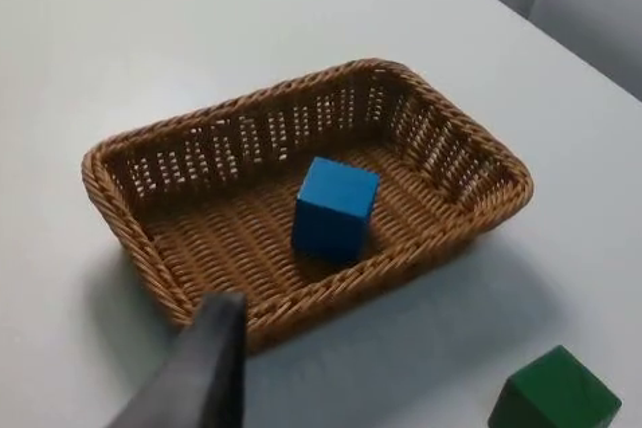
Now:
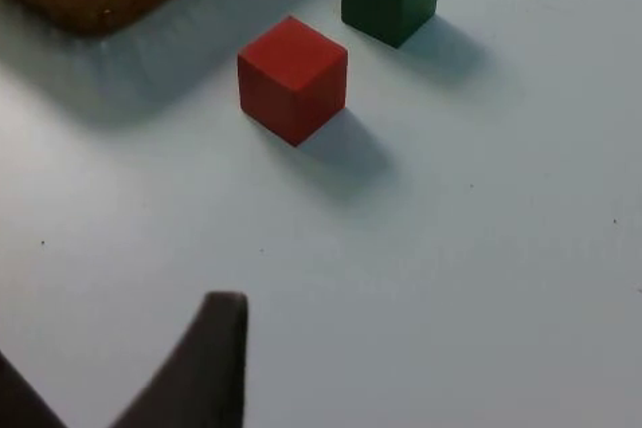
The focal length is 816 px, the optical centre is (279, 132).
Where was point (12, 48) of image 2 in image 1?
[131, 350]
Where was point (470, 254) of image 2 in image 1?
out of view
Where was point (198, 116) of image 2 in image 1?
out of view
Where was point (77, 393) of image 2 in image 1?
out of view
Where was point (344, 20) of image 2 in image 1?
[491, 426]
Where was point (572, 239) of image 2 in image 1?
out of view
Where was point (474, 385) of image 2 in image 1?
out of view
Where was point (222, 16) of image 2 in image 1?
[357, 374]
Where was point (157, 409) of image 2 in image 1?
on the gripper
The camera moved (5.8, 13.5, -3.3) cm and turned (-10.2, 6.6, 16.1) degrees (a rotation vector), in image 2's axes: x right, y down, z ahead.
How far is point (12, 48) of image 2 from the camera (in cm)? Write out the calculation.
In image 1: (131, 350)
Lens distortion: small
Without the rotation = (131, 350) rotated by (10.2, -6.6, -16.1) degrees = (86, 250)
Shift in y = 250 - 48 = 202 px
Pixels from centre = 250 - 132 = 118 px
Depth = (focal length × move down - pixels from centre × move ahead) / shift = (816 × 13.5 - 118 × (-3.3)) / 202 = (11016 - (-389.4)) / 202 = 11405.4 / 202 = 56.5 cm
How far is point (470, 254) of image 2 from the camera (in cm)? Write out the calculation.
In image 1: out of view, so can't triangulate
Estimated depth ≈ 45.7 cm
